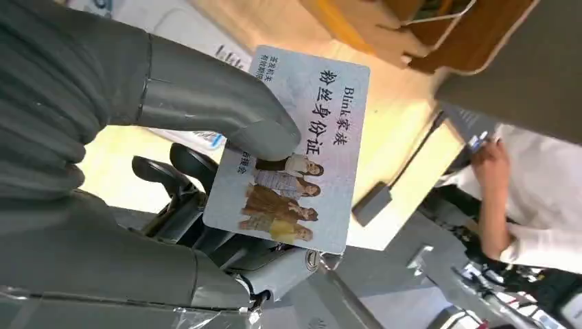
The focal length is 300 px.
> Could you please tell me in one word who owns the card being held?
Unknown
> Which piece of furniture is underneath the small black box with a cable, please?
Table
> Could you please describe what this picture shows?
A dark gripper is holding a printed card with Chinese writing and a picture of four figures above a light wooden table, with a person in a white top off to the right.
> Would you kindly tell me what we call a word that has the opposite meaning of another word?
An antonym
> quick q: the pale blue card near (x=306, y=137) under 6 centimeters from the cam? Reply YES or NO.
NO.
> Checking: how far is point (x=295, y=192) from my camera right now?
Approximately 12.0 centimeters.
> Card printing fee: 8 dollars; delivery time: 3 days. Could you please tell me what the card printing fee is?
The card printing fee is 8 dollars.
